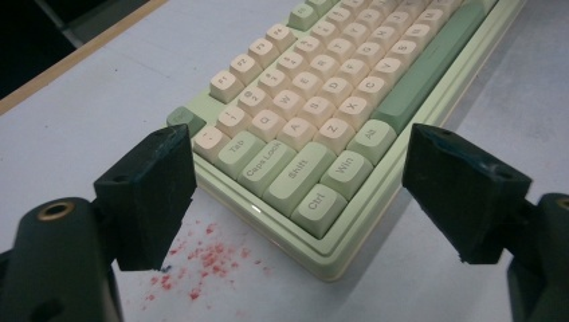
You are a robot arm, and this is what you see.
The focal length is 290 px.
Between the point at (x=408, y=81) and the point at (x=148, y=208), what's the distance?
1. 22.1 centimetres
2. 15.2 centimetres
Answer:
2
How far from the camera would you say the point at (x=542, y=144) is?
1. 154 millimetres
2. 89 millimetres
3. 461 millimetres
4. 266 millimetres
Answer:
1
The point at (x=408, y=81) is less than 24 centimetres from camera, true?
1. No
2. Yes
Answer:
2
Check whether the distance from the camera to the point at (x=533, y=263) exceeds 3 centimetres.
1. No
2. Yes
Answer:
2
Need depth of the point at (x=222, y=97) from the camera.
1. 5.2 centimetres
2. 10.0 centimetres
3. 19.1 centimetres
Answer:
3
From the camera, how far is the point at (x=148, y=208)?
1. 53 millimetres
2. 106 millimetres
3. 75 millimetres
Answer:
3
